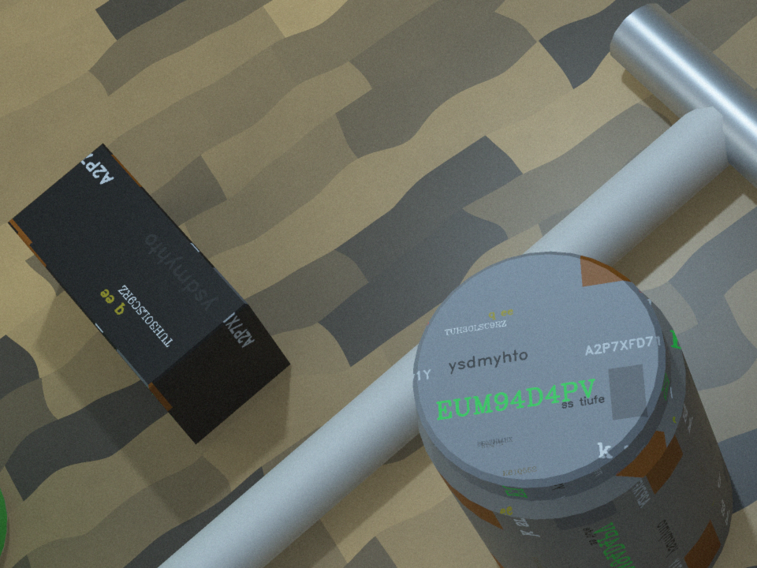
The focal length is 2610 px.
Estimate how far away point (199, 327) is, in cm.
94.2
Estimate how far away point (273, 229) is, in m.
1.017
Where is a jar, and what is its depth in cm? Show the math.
Location: (570, 420)
Edges: (442, 477), (693, 380)
Size in pixels = sqrt((693 - 442)**2 + (477 - 380)**2) = 269 px
True size ~ 8.6 cm
Depth = focal length * true size / size in pixels = 2610 * 8.6 / 269 = 83.4 cm
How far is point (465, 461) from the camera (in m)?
0.807
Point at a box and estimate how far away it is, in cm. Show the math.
Location: (151, 293)
Edges: (58, 181), (245, 402)
Size in pixels = sqrt((245 - 58)**2 + (402 - 181)**2) = 289 px
True size ~ 10.9 cm
Depth = focal length * true size / size in pixels = 2610 * 10.9 / 289 = 98.4 cm
